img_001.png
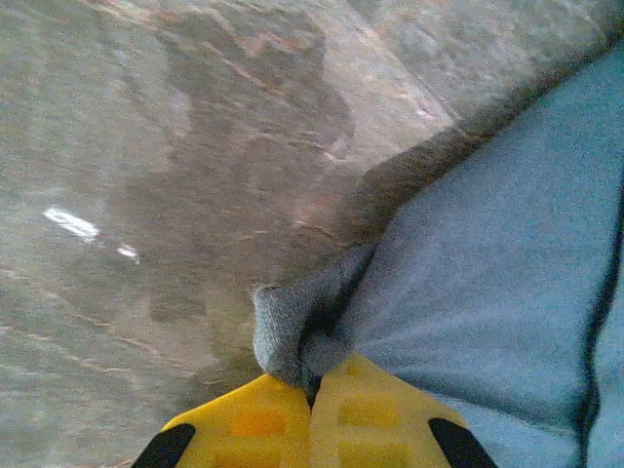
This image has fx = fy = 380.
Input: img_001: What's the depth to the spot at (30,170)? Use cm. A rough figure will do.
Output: Approximately 7cm.
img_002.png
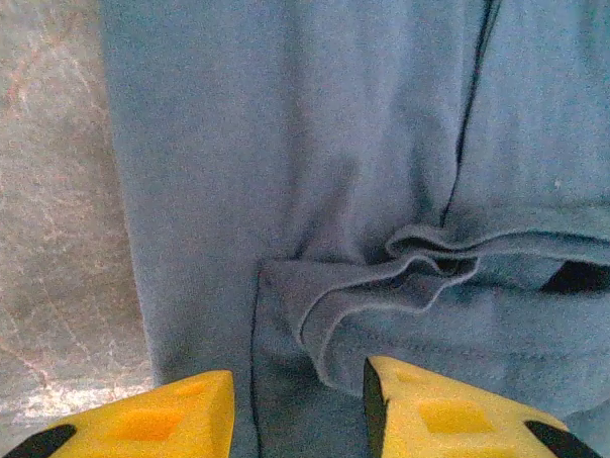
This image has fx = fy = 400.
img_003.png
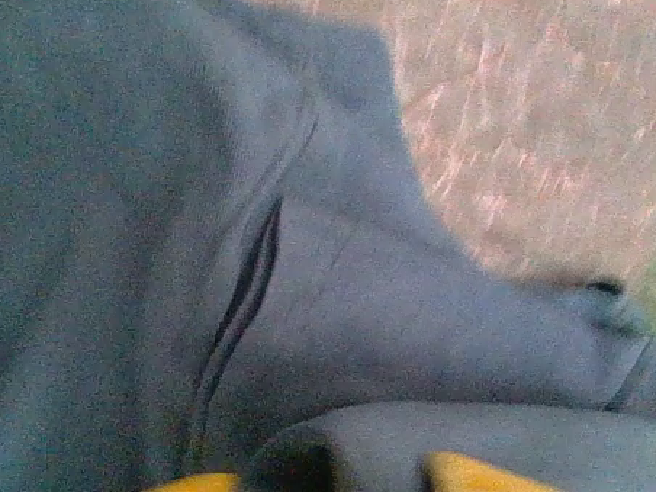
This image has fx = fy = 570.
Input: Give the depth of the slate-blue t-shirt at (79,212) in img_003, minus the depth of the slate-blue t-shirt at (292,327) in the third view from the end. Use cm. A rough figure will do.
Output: 4cm.
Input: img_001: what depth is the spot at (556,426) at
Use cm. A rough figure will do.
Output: Approximately 11cm.
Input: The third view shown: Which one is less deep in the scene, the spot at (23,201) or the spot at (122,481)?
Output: The spot at (23,201).
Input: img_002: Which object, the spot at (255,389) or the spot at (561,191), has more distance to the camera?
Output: The spot at (561,191).
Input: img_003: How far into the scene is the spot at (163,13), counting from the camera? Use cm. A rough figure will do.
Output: Approximately 12cm.
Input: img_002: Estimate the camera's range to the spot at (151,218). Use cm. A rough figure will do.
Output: Approximately 10cm.
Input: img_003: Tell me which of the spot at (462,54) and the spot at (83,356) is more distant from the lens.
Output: The spot at (462,54).
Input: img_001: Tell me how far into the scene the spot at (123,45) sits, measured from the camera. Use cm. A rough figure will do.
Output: Approximately 7cm.
